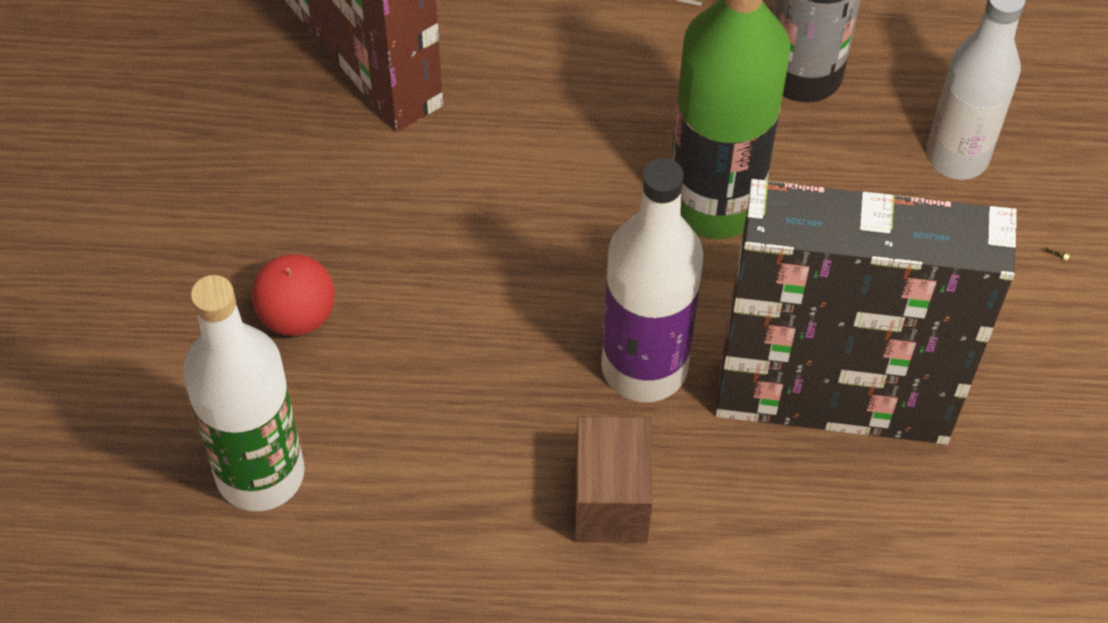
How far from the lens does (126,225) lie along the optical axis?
190.0cm

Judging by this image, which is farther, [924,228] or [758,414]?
[758,414]

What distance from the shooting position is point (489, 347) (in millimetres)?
1841

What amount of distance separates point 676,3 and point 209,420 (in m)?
0.681

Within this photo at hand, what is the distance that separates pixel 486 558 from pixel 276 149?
45.6cm

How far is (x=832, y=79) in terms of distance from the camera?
195.2cm

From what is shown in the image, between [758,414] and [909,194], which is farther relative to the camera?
[909,194]

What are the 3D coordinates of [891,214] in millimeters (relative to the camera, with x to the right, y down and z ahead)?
(253, -73, 1572)

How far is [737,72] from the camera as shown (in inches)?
66.47

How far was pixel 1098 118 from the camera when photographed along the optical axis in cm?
196.8

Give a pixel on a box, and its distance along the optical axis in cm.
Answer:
(862, 310), 162.0 cm

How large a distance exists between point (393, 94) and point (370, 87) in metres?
0.051

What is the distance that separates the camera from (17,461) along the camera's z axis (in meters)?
1.782

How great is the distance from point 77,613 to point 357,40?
569 mm

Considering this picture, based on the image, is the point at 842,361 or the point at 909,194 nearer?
the point at 842,361

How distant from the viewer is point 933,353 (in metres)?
1.664

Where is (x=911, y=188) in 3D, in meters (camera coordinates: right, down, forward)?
(0.329, -0.114, 1.928)

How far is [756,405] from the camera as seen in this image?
5.840ft
